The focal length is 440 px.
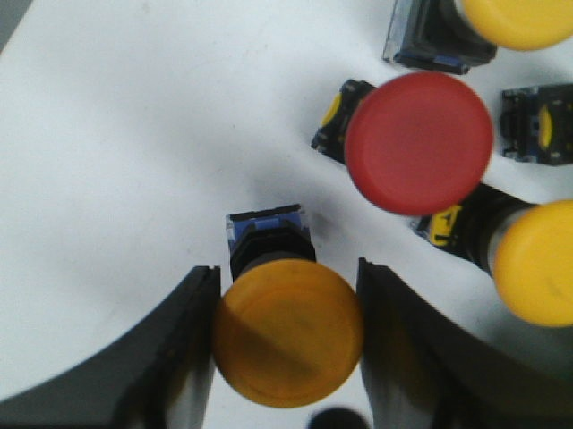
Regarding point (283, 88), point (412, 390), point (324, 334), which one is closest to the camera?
point (412, 390)

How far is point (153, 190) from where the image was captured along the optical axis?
0.185m

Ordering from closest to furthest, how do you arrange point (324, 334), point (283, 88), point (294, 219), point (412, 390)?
point (412, 390) < point (324, 334) < point (294, 219) < point (283, 88)

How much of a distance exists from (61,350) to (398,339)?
0.564 feet

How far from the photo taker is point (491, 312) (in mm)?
207

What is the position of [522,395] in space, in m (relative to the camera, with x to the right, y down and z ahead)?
(0.032, 0.027, 0.060)

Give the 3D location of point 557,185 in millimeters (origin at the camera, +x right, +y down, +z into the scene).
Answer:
(119, -5, 196)

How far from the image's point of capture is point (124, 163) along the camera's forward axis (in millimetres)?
182

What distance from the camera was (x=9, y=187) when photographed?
7.12 inches

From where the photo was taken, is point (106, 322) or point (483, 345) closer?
point (483, 345)

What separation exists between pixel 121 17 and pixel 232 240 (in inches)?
3.78

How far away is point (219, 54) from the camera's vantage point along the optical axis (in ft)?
0.577

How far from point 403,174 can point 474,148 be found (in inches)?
0.74

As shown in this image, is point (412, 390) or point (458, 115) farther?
point (458, 115)

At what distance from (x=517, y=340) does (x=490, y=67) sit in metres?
0.127

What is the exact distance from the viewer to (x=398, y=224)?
0.196m

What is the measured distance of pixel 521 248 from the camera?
0.121 metres

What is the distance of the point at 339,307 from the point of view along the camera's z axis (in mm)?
102

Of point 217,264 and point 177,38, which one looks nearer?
point 177,38

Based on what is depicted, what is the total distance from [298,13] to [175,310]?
13.1 cm

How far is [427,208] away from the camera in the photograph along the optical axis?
116 mm

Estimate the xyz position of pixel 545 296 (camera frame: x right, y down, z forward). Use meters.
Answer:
(0.072, 0.028, 0.124)

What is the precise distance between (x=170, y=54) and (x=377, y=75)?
0.083 m
